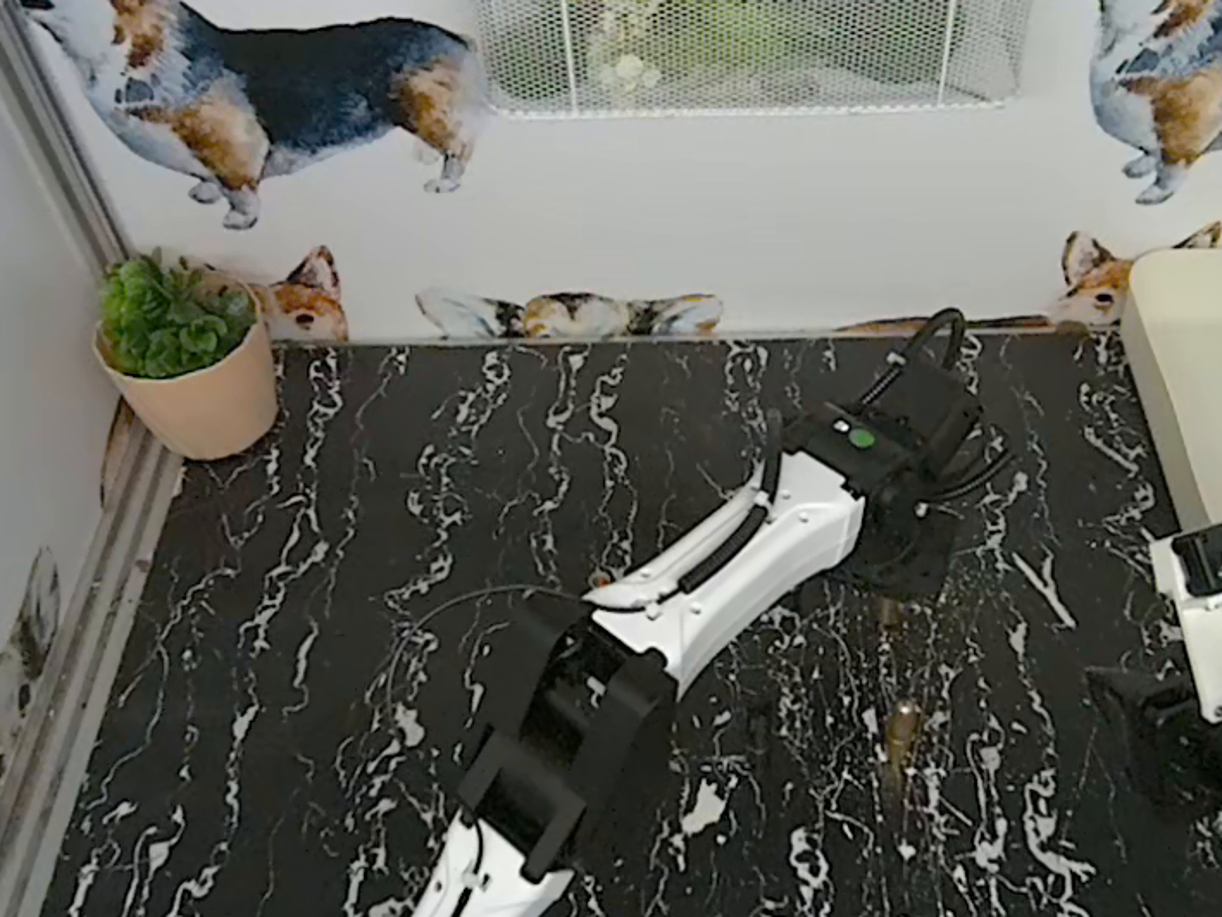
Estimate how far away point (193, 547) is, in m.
1.103
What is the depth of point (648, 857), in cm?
91.3
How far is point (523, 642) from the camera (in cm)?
63.8
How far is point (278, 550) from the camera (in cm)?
109.1
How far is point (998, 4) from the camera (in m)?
0.982
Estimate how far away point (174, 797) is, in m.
0.945
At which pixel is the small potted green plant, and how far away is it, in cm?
(188, 347), 105.2 cm
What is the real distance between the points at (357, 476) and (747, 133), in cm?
45.4
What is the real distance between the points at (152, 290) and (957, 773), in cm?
74.5
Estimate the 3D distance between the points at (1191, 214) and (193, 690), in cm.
95.0
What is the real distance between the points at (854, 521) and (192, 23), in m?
0.677
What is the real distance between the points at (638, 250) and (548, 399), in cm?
16.4
